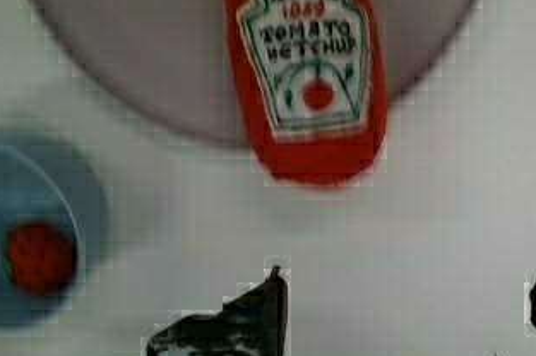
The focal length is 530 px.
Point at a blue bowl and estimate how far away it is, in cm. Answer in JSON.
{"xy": [14, 178], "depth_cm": 29.6}
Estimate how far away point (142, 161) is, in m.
0.296
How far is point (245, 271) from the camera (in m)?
0.284
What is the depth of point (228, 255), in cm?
28.5
